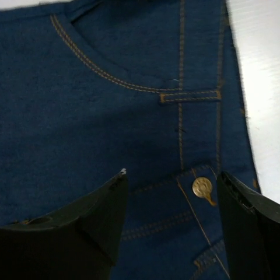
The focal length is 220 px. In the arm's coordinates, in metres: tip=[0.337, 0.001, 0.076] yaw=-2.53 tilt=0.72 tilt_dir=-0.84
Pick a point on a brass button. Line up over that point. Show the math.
Brass button: pixel (203, 186)
Spot straight below the gripper: (177, 155)
Error right in the picture ≈ 0.026 m
Error up in the picture ≈ -0.033 m
Picture right, in the arm's axes = (cos(yaw), sin(yaw)) = (cos(-2.53), sin(-2.53)) = (-0.819, -0.574)
Picture up, in the arm's axes = (-sin(yaw), cos(yaw)) = (0.574, -0.819)
Move = error right × picture right + error up × picture up = 0.026 × (-0.819, -0.574) + (-0.033) × (0.574, -0.819) = (-0.040, 0.012) m
New position = tip + move = (0.337, 0.001) + (-0.040, 0.012) = (0.297, 0.013) m
Length of the move = √((-0.040)² + 0.012²) = 0.042 m
Lined up already (within 0.02 m)? 0.042 ≥ 0.02, so no
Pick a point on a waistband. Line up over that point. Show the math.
Waistband: pixel (202, 174)
Spot straight below the gripper: (177, 155)
Error right in the picture ≈ 0.026 m
Error up in the picture ≈ -0.021 m
Picture right, in the arm's axes = (cos(yaw), sin(yaw)) = (cos(-2.53), sin(-2.53)) = (-0.819, -0.574)
Picture up, in the arm's axes = (-sin(yaw), cos(yaw)) = (0.574, -0.819)
Move = error right × picture right + error up × picture up = 0.026 × (-0.819, -0.574) + (-0.021) × (0.574, -0.819) = (-0.033, 0.002) m
New position = tip + move = (0.337, 0.001) + (-0.033, 0.002) = (0.304, 0.003) m
Length of the move = √((-0.033)² + 0.002²) = 0.033 m
Lined up already (within 0.02 m)? 0.033 ≥ 0.02, so no
